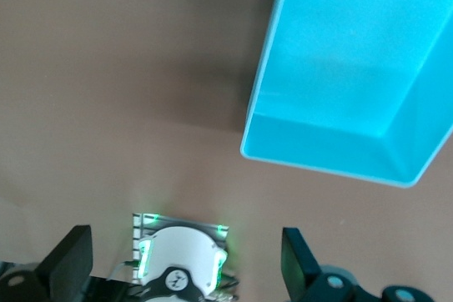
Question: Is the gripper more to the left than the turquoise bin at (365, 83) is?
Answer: Yes.

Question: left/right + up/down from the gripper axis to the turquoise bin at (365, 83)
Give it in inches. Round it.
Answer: right 9, then up 3

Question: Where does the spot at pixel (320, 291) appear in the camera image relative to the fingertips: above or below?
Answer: Below.

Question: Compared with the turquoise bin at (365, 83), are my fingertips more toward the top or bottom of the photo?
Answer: Bottom.

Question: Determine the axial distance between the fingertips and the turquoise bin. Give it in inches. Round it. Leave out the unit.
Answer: 12

